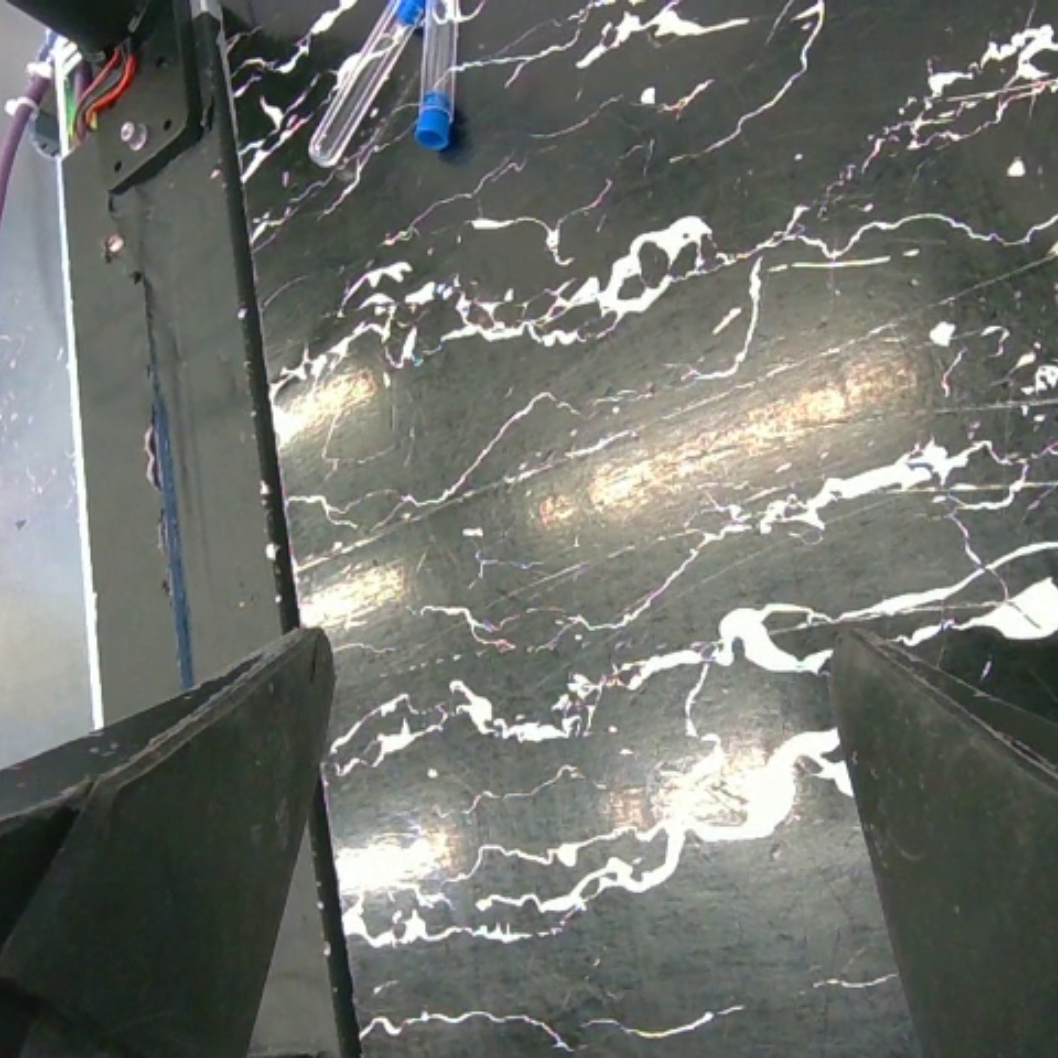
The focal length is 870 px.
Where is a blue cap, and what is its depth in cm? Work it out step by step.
Location: (435, 115)
Edges: (430, 147), (436, 93)
Size in pixels = sqrt((436 - 430)^2 + (147 - 93)^2) = 54 px
Real size: about 2.0 cm
Distance from the camera = focal length * real size / size in pixels = 870 * 2.0 / 54 = 32.2 cm
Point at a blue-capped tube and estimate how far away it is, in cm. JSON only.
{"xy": [362, 76], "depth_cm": 37.1}
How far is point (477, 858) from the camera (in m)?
0.293
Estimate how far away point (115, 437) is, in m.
0.419
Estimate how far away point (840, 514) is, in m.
0.248
